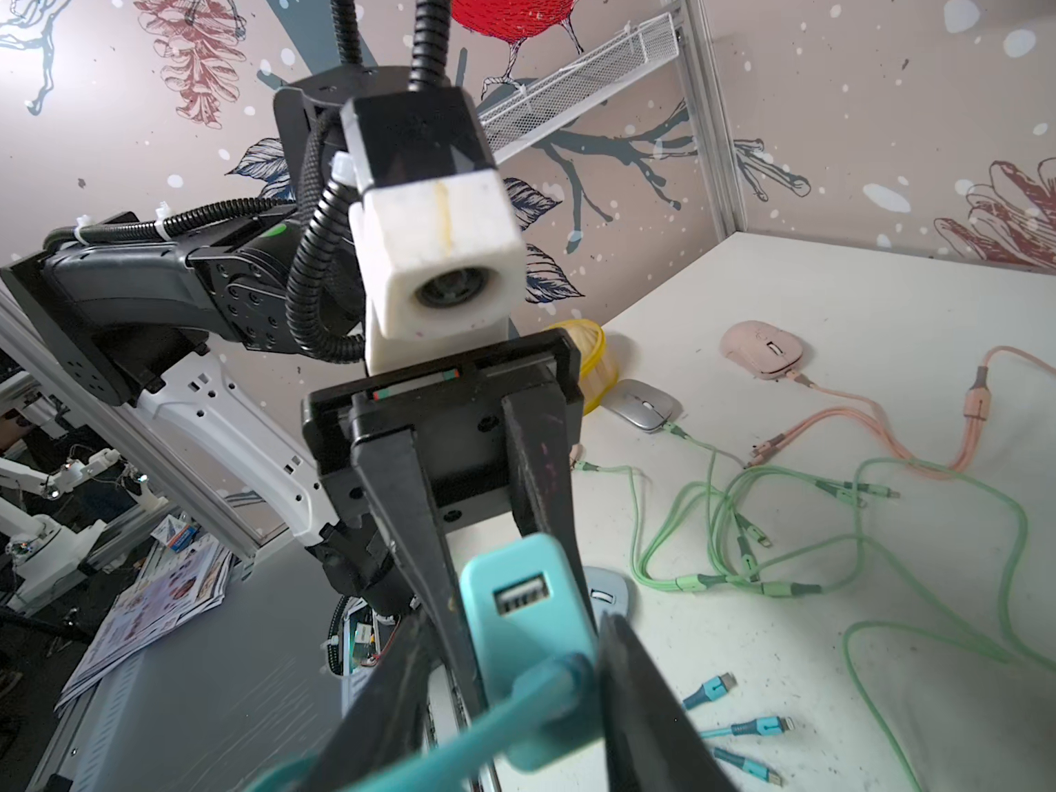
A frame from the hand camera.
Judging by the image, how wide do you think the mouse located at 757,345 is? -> roughly 5.9 cm
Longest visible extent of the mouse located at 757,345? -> Looks like 8.7 cm.
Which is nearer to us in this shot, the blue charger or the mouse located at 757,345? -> the blue charger
